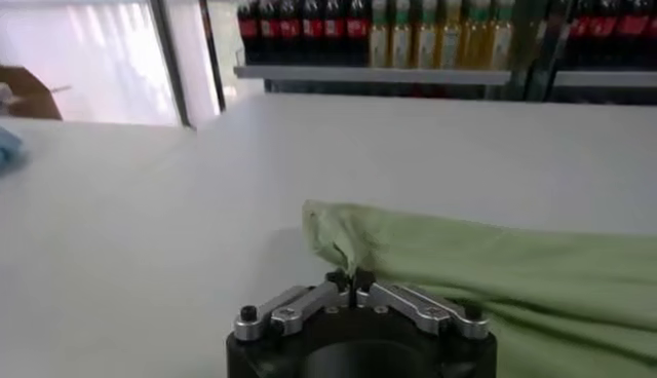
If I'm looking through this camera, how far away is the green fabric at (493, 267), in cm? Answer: I'd estimate 26.1 centimetres.
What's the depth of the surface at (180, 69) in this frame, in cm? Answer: 184.9 centimetres, roughly.
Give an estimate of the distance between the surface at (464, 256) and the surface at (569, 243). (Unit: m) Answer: Somewhere around 0.090 metres.
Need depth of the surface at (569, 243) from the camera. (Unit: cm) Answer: The camera is 27.8 centimetres from the surface at (569, 243).
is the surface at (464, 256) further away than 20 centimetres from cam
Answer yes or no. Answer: yes
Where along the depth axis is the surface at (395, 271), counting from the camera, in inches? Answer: 10.4 inches from the camera.
